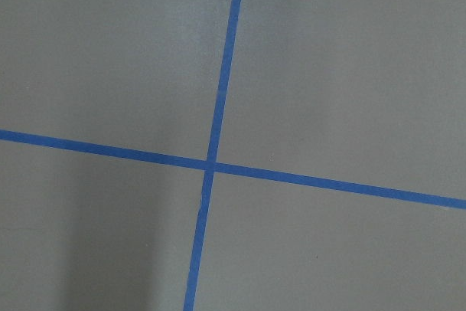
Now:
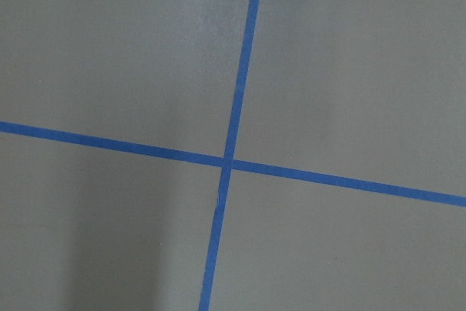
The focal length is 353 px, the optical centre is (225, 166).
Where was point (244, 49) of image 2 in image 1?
[225, 56]
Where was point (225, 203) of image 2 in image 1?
[208, 205]
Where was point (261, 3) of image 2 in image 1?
[241, 12]
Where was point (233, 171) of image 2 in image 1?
[215, 173]
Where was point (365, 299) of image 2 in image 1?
[346, 296]
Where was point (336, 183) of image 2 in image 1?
[316, 184]
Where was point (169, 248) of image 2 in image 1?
[154, 249]
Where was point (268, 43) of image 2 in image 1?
[248, 50]
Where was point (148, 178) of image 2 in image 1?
[133, 182]
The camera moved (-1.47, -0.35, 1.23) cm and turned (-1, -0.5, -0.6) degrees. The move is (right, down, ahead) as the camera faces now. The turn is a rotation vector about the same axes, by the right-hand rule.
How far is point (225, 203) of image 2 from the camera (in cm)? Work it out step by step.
In image 1: (208, 205)
Lens distortion: small
Without the rotation = (208, 205) rotated by (1, 0.5, 0.6) degrees = (211, 199)
Parallax in x = 211 - 225 = -14 px
Pixels from centre = 211 - 225 = -14 px
Depth = (focal length · move right - pixels from centre · move ahead) / parallax = (353 · (-1.47) - (-14) · 1.23) / (-14) = (-518.91 - (-17.22)) / (-14) = -501.69 / (-14) = 35.8 cm
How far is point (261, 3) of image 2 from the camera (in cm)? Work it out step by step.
In image 1: (241, 12)
Lens distortion: small
Without the rotation = (241, 12) rotated by (1, 0.5, 0.6) degrees = (246, 5)
Parallax in x = 246 - 261 = -15 px
Pixels from centre = 246 - 225 = 21 px
Depth = (focal length · move right - pixels from centre · move ahead) / parallax = (353 · (-1.47) - 21 · 1.23) / (-15) = (-518.91 - 25.83) / (-15) = -544.74 / (-15) = 36.3 cm
